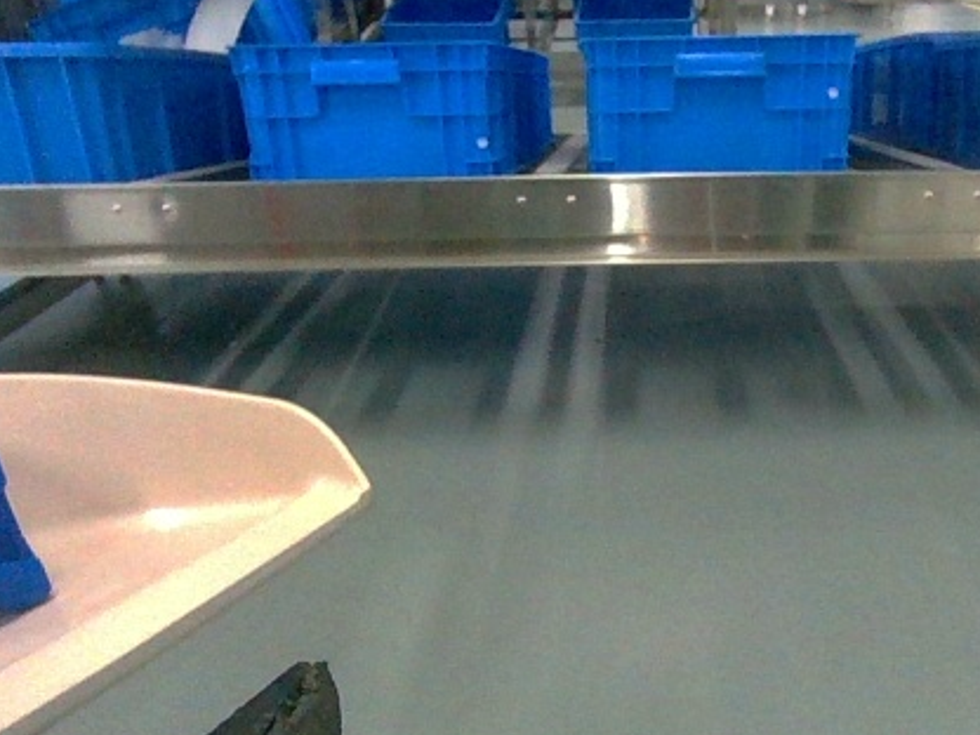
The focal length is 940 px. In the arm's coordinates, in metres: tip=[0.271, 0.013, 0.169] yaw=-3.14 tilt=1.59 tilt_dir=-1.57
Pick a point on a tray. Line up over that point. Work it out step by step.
Tray: pixel (142, 526)
Spot straight below the gripper: below the image
Error right in the image ≈ -0.163 m
Error up in the image ≈ 0.167 m
Image right, in the arm's axes = (cos(yaw), sin(yaw)) = (cos(-3.14), sin(-3.14)) = (-1.000, -0.002)
Image up, in the arm's axes = (-sin(yaw), cos(yaw)) = (0.002, -1.000)
Move = error right * image right + error up * image up = -0.163 * (-1.000, -0.002) + 0.167 * (0.002, -1.000) = (0.163, -0.167) m
New position = tip + move = (0.271, 0.013) + (0.163, -0.167) = (0.434, -0.154) m
Distance to move = sqrt(0.163^2 + (-0.167)^2) = 0.233 m
Already lined up (within 0.02 m)? 0.233 >= 0.02, so no
